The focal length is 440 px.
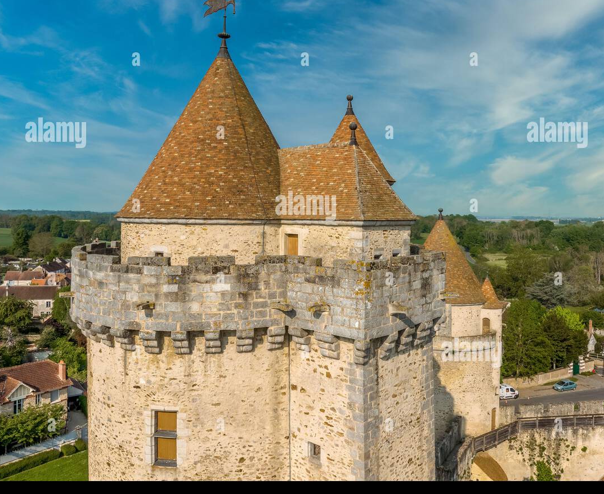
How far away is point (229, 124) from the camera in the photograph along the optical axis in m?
13.2

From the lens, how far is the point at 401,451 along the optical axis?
40.0ft

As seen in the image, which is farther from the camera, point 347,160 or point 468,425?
point 468,425

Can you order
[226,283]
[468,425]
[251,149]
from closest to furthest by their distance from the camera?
[226,283] < [251,149] < [468,425]

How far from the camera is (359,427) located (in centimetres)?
1076

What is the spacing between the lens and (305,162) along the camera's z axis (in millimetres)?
13385

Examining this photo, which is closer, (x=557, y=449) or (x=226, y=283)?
(x=226, y=283)

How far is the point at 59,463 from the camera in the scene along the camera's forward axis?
37.0m

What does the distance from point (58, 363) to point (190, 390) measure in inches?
1738

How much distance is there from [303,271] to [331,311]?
4.14 ft

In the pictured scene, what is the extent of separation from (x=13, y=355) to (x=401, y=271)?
2283 inches

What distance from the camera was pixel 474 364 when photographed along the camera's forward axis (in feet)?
80.8

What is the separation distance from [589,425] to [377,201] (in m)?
26.9

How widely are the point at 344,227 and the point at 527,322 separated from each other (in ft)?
175

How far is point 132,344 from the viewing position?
37.5ft

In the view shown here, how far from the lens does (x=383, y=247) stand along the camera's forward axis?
12.3 m

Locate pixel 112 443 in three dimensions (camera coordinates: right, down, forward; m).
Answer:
(-5.28, 5.46, 12.38)

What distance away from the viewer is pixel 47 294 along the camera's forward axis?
76466 millimetres

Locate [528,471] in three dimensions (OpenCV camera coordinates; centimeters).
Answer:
(1432, 1412, 2789)

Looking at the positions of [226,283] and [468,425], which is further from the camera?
[468,425]

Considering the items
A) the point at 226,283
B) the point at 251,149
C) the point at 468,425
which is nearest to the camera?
the point at 226,283

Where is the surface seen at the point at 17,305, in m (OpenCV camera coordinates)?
(-39.59, 8.11, 61.26)
